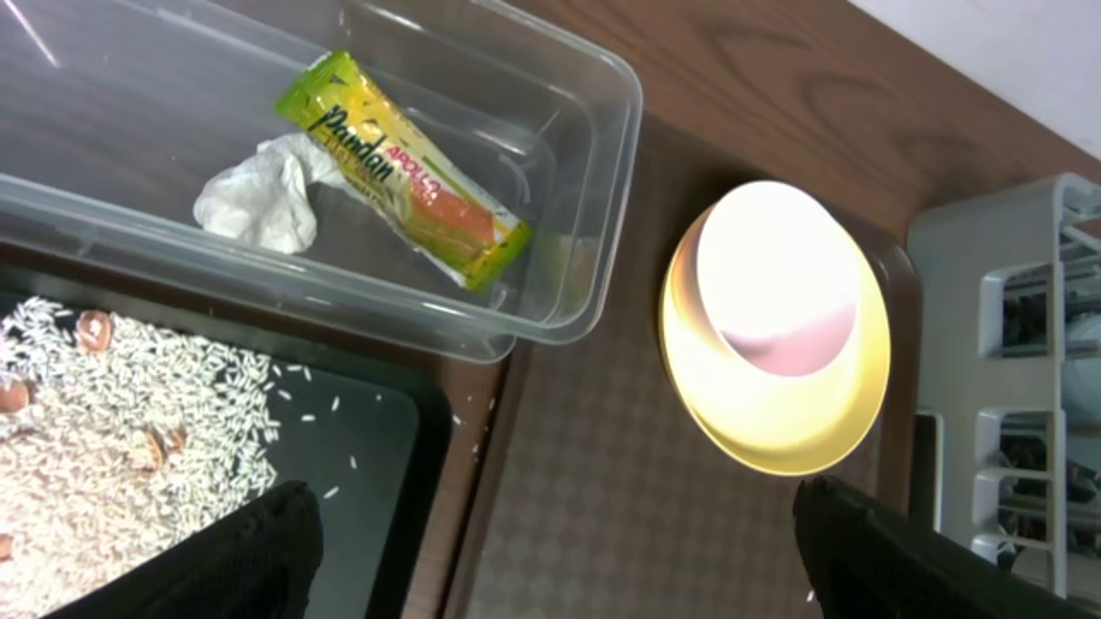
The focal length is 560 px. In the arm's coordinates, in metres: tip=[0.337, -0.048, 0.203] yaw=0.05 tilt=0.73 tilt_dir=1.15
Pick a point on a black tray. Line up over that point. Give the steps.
Black tray: at (387, 429)
Going straight down, the gripper lands at: (398, 442)
Gap right in the picture ≈ -0.006 m
Gap up in the picture ≈ 0.007 m
Picture right, in the arm's axes = (cos(yaw), sin(yaw)) = (cos(0.05), sin(0.05)) = (0.999, 0.050)
Picture up, in the arm's axes = (-sin(yaw), cos(yaw)) = (-0.050, 0.999)
Move = gap right × picture right + gap up × picture up = -0.006 × (0.999, 0.050) + 0.007 × (-0.050, 0.999) = (-0.006, 0.007) m
Goal = tip + move = (0.337, -0.048) + (-0.006, 0.007) = (0.331, -0.041) m
Distance to move = √((-0.006)² + 0.007²) = 0.009 m
Already lined up (within 0.02 m)? 0.009 < 0.02, so yes
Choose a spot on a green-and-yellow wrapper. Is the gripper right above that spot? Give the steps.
Green-and-yellow wrapper: at (441, 212)
Going straight down, the gripper lands at: (398, 442)
Gap right in the picture ≈ 0.014 m
Gap up in the picture ≈ 0.119 m
Picture right, in the arm's axes = (cos(yaw), sin(yaw)) = (cos(0.05), sin(0.05)) = (0.999, 0.050)
Picture up, in the arm's axes = (-sin(yaw), cos(yaw)) = (-0.050, 0.999)
Move = gap right × picture right + gap up × picture up = 0.014 × (0.999, 0.050) + 0.119 × (-0.050, 0.999) = (0.008, 0.120) m
Goal = tip + move = (0.337, -0.048) + (0.008, 0.120) = (0.345, 0.072) m
Distance to move = √(0.008² + 0.120²) = 0.120 m
Lined up (within 0.02 m)? 0.120 ≥ 0.02, so no
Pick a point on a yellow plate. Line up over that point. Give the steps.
Yellow plate: at (788, 422)
Going straight down, the gripper lands at: (398, 442)
Gap right in the picture ≈ 0.252 m
Gap up in the picture ≈ 0.010 m
Picture right, in the arm's axes = (cos(yaw), sin(yaw)) = (cos(0.05), sin(0.05)) = (0.999, 0.050)
Picture up, in the arm's axes = (-sin(yaw), cos(yaw)) = (-0.050, 0.999)
Move = gap right × picture right + gap up × picture up = 0.252 × (0.999, 0.050) + 0.010 × (-0.050, 0.999) = (0.251, 0.023) m
Goal = tip + move = (0.337, -0.048) + (0.251, 0.023) = (0.588, -0.025) m
Distance to move = √(0.251² + 0.023²) = 0.252 m
Already lined up (within 0.02 m)? 0.252 ≥ 0.02, so no
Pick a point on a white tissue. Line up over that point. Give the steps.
White tissue: at (253, 208)
Going straight down, the gripper lands at: (398, 442)
Gap right in the picture ≈ -0.073 m
Gap up in the picture ≈ 0.104 m
Picture right, in the arm's axes = (cos(yaw), sin(yaw)) = (cos(0.05), sin(0.05)) = (0.999, 0.050)
Picture up, in the arm's axes = (-sin(yaw), cos(yaw)) = (-0.050, 0.999)
Move = gap right × picture right + gap up × picture up = -0.073 × (0.999, 0.050) + 0.104 × (-0.050, 0.999) = (-0.078, 0.100) m
Goal = tip + move = (0.337, -0.048) + (-0.078, 0.100) = (0.259, 0.052) m
Distance to move = √((-0.078)² + 0.100²) = 0.127 m
Already lined up (within 0.02 m)? 0.127 ≥ 0.02, so no
